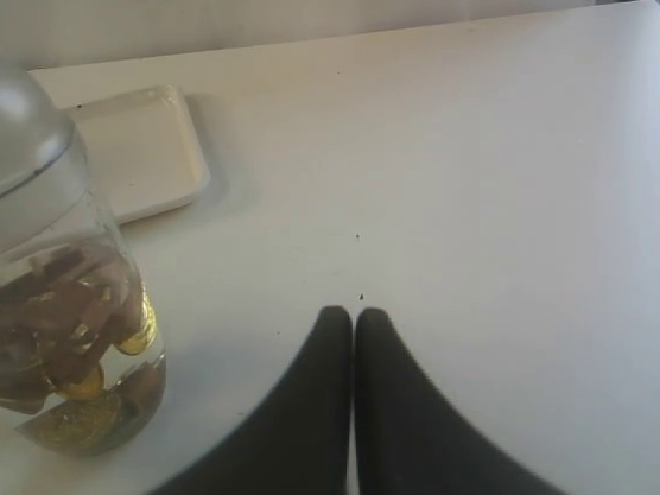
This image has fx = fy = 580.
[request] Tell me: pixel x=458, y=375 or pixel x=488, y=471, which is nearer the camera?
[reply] pixel x=488, y=471
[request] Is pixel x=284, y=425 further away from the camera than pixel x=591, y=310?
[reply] No.
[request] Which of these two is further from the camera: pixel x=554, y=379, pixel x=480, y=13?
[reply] pixel x=480, y=13
